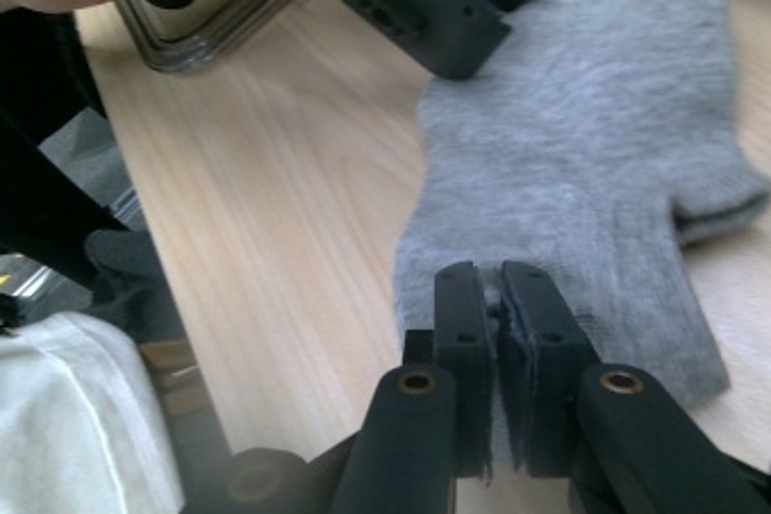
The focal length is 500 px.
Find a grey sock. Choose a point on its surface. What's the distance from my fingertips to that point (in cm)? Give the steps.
Where the fingertips would meet: at (483, 300), depth ≈ 11.2 cm
Grey sock: at (592, 173), depth ≈ 9.7 cm
Forward = object depth − fingertip depth = 9.7 − 11.2 = -1.5 cm
Right of the fingertips ≈ 2.0 cm
Down from the fingertips ≈ -2.6 cm
Total distance = √(forward² + right² + down²) = √((-1.5)² + 2.0² + (-2.6)²) = 3.6 cm
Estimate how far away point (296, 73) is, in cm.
17.6
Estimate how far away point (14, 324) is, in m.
1.231
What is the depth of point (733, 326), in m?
0.098
